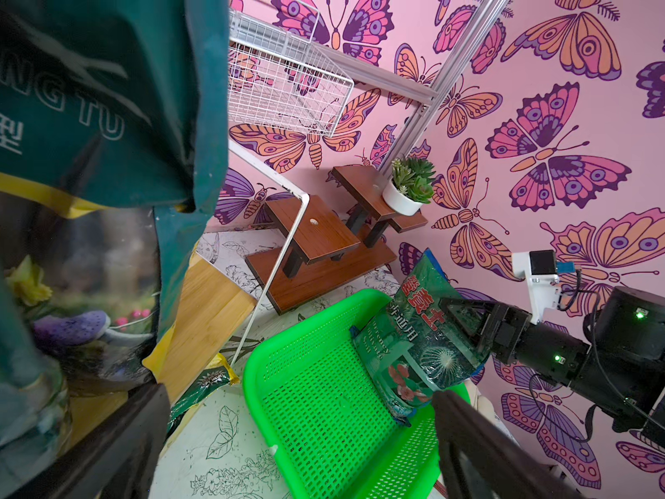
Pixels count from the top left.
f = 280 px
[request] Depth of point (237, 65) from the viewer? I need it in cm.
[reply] 43.9 cm
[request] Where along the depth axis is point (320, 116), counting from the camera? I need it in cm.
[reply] 60.7 cm
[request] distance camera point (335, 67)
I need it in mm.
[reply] 523 mm
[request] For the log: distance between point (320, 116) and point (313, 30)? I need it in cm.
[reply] 15.1 cm
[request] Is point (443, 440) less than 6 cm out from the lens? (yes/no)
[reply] No
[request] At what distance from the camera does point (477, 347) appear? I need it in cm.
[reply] 38.1 cm
